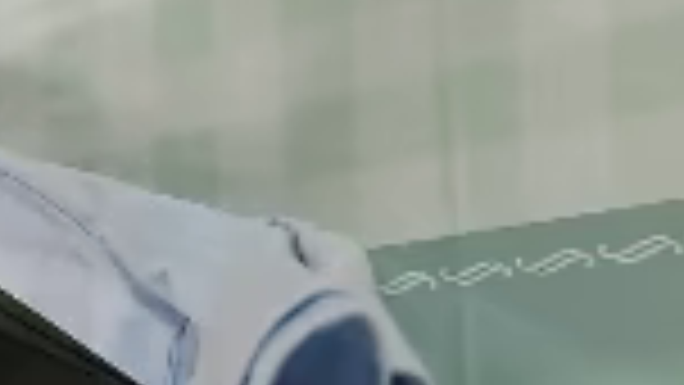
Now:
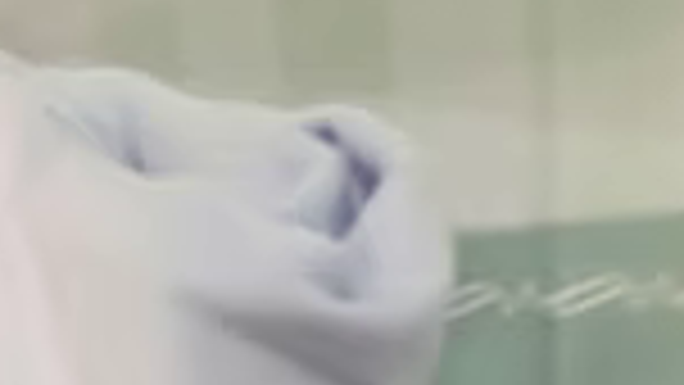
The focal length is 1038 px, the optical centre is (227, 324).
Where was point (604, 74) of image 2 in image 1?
[493, 138]
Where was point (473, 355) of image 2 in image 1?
[415, 311]
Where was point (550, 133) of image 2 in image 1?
[463, 172]
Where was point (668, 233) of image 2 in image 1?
[530, 225]
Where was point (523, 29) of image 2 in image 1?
[447, 114]
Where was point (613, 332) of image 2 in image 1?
[500, 287]
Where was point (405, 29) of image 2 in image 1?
[377, 115]
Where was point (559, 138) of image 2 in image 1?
[468, 174]
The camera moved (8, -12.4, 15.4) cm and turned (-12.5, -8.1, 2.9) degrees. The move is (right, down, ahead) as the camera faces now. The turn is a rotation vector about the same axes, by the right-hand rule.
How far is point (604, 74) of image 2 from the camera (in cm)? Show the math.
In image 1: (493, 138)
Lens distortion: small
Without the rotation = (493, 138) rotated by (12.5, 8.1, -2.9) degrees = (665, -145)
Parallax in y = -145 - 74 = -219 px
Pixels from centre = -145 - 324 = -469 px
Depth = (focal length * move down - pixels from centre * move ahead) / parallax = (1038 * (-12.4) - (-469) * 15.4) / (-219) = (-12871.2 - (-7222.6)) / (-219) = -5648.6 / (-219) = 25.8 cm
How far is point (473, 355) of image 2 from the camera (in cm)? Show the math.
In image 1: (415, 311)
Lens distortion: small
Without the rotation = (415, 311) rotated by (12.5, 8.1, -2.9) degrees = (573, 61)
Parallax in y = 61 - 355 = -294 px
Pixels from centre = 61 - 324 = -263 px
Depth = (focal length * move down - pixels from centre * move ahead) / parallax = (1038 * (-12.4) - (-263) * 15.4) / (-294) = (-12871.2 - (-4050.2)) / (-294) = -8821 / (-294) = 30.0 cm
